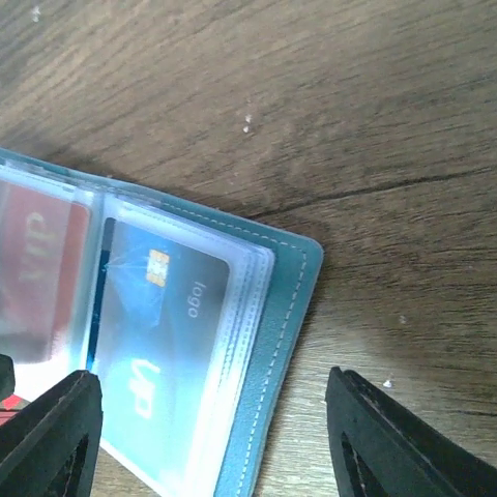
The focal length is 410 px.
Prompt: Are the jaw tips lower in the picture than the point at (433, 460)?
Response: No.

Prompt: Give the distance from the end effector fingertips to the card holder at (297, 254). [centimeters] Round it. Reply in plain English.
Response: The separation between the fingertips and the card holder at (297, 254) measures 4 centimeters.

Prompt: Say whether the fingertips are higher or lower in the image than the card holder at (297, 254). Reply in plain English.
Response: The fingertips are lower in the image.

